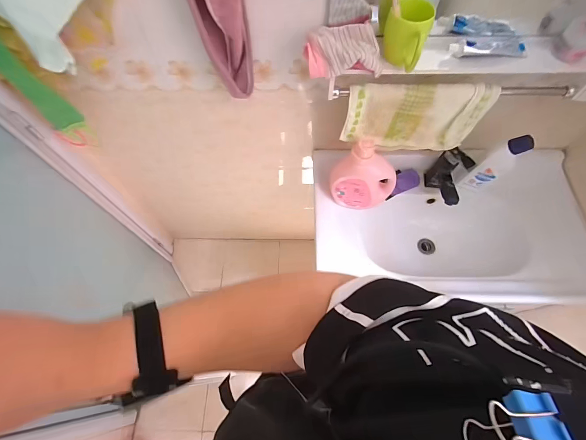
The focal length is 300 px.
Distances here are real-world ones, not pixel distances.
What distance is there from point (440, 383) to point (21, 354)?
11.37 inches

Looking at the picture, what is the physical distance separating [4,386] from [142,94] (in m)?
0.786

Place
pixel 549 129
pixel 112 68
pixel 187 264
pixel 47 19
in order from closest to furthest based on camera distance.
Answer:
pixel 47 19 < pixel 112 68 < pixel 549 129 < pixel 187 264

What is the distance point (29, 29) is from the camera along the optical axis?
50.9cm

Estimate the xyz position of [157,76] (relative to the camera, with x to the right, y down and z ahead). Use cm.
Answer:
(-33.7, -35.5, 74.7)

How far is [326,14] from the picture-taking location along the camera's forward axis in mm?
603

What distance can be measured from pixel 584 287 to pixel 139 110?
1.400m

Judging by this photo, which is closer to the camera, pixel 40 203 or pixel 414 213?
pixel 40 203

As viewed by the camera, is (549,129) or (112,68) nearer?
(112,68)

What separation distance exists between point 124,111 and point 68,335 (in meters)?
0.779

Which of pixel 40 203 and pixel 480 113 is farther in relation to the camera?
pixel 480 113

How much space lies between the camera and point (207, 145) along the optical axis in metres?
1.022

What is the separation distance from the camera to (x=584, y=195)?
95.5 centimetres

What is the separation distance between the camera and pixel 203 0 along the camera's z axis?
539 millimetres

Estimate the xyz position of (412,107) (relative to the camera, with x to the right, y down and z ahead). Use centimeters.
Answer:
(28.4, -26.8, 71.4)

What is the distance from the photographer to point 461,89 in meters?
0.695

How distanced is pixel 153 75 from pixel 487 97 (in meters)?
0.800

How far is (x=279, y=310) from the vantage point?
27.4cm

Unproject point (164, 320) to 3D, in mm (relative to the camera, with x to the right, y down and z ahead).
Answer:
(-114, 89, 269)

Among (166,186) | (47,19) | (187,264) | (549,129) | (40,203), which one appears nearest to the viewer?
(47,19)

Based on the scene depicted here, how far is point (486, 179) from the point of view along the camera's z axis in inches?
37.12

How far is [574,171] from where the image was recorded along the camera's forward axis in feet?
3.176

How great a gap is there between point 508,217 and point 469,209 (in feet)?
0.373
